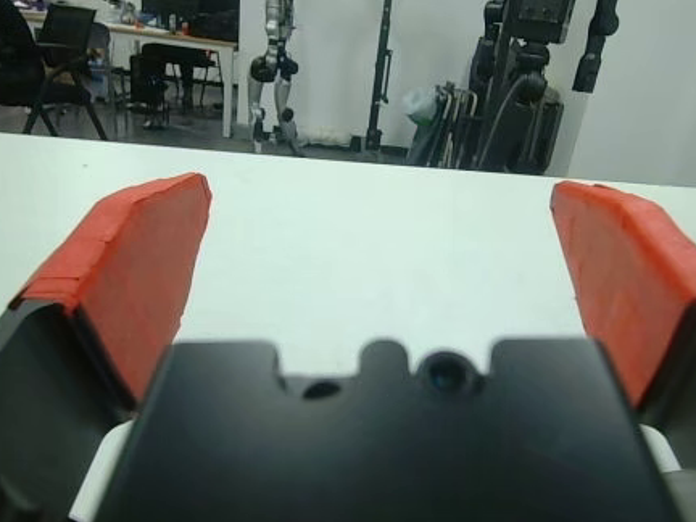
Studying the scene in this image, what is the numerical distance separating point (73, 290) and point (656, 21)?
2.718 metres

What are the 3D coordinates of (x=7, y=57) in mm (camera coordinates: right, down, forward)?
(-1490, -894, 2171)

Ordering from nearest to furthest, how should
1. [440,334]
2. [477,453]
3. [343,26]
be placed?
[477,453] < [440,334] < [343,26]

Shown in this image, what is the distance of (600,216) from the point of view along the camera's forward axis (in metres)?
0.100

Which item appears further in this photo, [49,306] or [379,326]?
[379,326]

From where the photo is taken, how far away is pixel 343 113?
3205 mm

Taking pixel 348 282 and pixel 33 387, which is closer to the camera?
pixel 33 387

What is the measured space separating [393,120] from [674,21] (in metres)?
1.666

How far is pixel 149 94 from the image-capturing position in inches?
142.51

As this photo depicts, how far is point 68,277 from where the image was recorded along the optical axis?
81 mm

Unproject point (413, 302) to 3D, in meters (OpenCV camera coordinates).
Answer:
(0.044, 0.028, 0.328)

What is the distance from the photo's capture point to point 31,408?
0.074 meters

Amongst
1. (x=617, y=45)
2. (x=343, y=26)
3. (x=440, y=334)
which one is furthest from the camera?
(x=343, y=26)

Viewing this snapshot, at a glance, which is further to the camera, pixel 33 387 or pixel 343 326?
pixel 343 326

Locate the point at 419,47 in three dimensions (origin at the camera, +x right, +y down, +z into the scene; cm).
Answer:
(45.5, -136.1, 299.7)

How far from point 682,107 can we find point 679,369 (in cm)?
280.1

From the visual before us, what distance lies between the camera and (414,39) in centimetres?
297.7

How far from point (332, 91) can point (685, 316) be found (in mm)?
3276

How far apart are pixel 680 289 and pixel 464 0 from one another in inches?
130.36

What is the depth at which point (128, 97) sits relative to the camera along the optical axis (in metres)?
3.627

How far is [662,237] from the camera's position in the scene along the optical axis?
85 mm

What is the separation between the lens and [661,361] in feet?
0.256
